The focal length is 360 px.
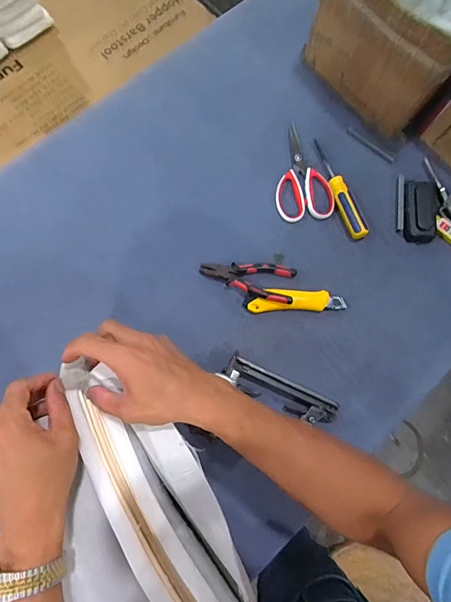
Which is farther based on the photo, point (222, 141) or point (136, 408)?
point (222, 141)

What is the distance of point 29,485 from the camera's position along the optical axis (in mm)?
281

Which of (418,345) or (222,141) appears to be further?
(222,141)

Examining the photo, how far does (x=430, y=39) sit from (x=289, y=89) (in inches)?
10.00

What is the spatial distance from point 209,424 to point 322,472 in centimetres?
11.5

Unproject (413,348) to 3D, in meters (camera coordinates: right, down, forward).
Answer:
(0.311, 0.079, 0.590)

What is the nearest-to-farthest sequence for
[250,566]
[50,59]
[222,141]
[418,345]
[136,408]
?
1. [136,408]
2. [250,566]
3. [418,345]
4. [222,141]
5. [50,59]

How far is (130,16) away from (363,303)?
5.228 ft

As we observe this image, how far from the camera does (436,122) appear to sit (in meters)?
0.63

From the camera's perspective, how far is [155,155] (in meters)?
0.65

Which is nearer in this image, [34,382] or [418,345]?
[34,382]

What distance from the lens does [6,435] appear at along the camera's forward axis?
0.28 meters

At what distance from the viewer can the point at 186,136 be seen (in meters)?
0.66

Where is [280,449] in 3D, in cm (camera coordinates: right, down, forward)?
(5.0, 13.6, 32.9)

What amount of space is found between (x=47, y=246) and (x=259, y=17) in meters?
0.61

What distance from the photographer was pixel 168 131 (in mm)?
663

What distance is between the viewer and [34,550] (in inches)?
10.65

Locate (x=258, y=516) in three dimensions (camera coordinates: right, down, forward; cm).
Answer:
(4.9, 32.2, 53.4)

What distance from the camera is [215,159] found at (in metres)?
0.65

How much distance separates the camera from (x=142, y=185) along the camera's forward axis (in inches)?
25.03

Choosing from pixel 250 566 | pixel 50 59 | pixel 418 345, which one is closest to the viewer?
pixel 250 566

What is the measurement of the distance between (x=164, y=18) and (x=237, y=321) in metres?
1.51

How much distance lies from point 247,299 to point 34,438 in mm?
368
